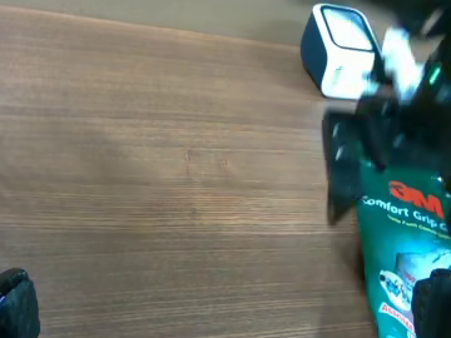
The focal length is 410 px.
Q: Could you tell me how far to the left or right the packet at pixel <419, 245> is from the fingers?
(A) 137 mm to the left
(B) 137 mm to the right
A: B
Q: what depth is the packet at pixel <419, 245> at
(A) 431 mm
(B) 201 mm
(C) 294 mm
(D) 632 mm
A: C
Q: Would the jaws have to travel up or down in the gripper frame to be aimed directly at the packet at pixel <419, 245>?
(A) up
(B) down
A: B
